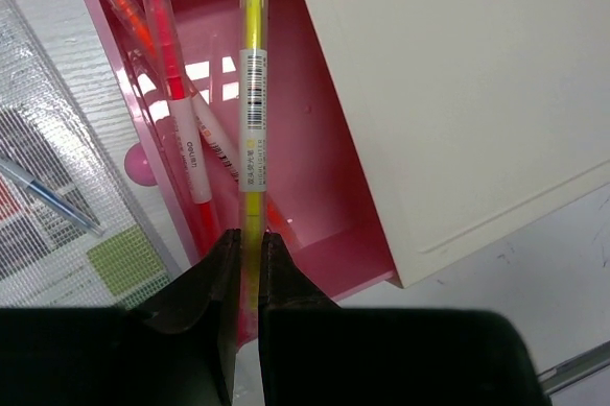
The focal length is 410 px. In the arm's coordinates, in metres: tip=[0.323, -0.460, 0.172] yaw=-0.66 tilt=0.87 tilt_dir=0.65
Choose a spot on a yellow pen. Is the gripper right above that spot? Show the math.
Yellow pen: pixel (256, 194)
Spot straight below the gripper: (253, 242)
Gap right in the picture ≈ -0.001 m
Gap up in the picture ≈ 0.017 m
Picture right, in the arm's axes = (cos(yaw), sin(yaw)) = (cos(-0.66), sin(-0.66)) = (0.790, -0.613)
Picture up, in the arm's axes = (-sin(yaw), cos(yaw)) = (0.613, 0.790)
Move = gap right × picture right + gap up × picture up = -0.001 × (0.790, -0.613) + 0.017 × (0.613, 0.790) = (0.010, 0.014) m
New position = tip + move = (0.323, -0.460) + (0.010, 0.014) = (0.333, -0.446) m
Length of the move = √(0.010² + 0.014²) = 0.017 m
Lined up (within 0.02 m)? 0.017 < 0.02, so yes
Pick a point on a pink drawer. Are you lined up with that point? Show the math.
Pink drawer: pixel (319, 187)
Spot straight below the gripper: (253, 242)
Gap right in the picture ≈ 0.053 m
Gap up in the picture ≈ 0.017 m
Picture right, in the arm's axes = (cos(yaw), sin(yaw)) = (cos(-0.66), sin(-0.66)) = (0.790, -0.613)
Picture up, in the arm's axes = (-sin(yaw), cos(yaw)) = (0.613, 0.790)
Move = gap right × picture right + gap up × picture up = 0.053 × (0.790, -0.613) + 0.017 × (0.613, 0.790) = (0.052, -0.019) m
New position = tip + move = (0.323, -0.460) + (0.052, -0.019) = (0.375, -0.479) m
Length of the move = √(0.052² + (-0.019)²) = 0.055 m
Lined up (within 0.02 m)? 0.055 ≥ 0.02, so no
